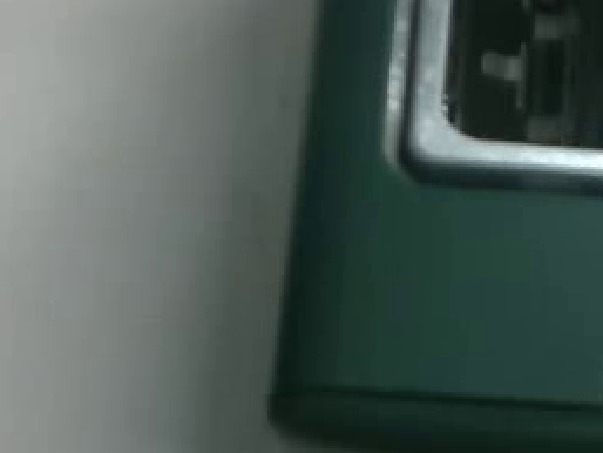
Query: Estimate how far from the lens the surface at <400, 80> is. [millimetres] Return JSON.
Result: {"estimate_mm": 222}
Query: How far away from the viewer does the surface at <268, 76> sit in millimetres? Return JSON.
Result: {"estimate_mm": 407}
Query: Could you check which is nearer to the camera, the surface at <165, 224> or the surface at <376, 318>? Return JSON.
Result: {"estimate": "surface at <376, 318>"}
Query: Give an estimate of the distance between the surface at <400, 80> and the surface at <310, 313>. [millimetres] Return JSON.
Result: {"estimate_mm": 40}
Query: Between the surface at <221, 303> and the surface at <310, 313>, which is at greater depth? Return JSON.
Result: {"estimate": "surface at <221, 303>"}
Query: I want to know how far the surface at <526, 433> is from the camera. [millimetres] Return JSON.
Result: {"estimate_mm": 201}
Query: Distance, the surface at <221, 303> to the surface at <376, 318> in millimetres? Return JSON.
Result: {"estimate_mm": 178}
